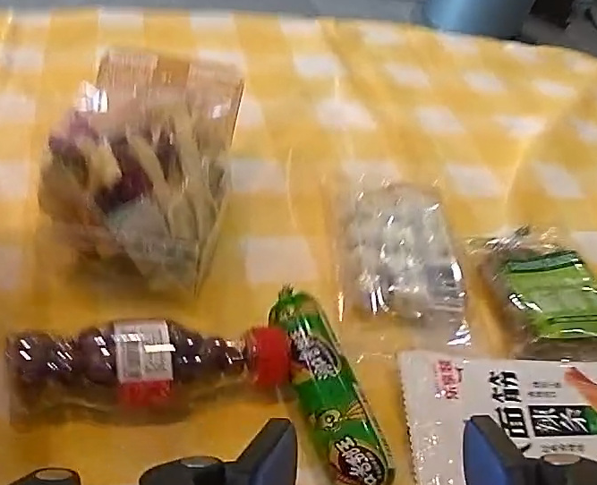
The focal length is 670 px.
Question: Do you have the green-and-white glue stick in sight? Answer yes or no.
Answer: no

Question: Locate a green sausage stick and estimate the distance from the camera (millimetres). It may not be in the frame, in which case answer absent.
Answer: (336, 405), 222 millimeters

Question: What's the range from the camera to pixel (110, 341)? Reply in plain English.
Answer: Roughly 211 millimeters.

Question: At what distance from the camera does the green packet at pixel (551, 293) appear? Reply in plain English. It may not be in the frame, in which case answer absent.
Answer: Maybe 284 millimeters.

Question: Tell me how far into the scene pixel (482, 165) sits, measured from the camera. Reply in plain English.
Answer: Roughly 382 millimeters from the viewpoint.

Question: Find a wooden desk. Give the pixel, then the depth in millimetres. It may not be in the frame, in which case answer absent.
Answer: absent

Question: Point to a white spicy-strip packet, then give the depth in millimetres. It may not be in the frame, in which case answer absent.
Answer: (547, 419), 244 millimeters

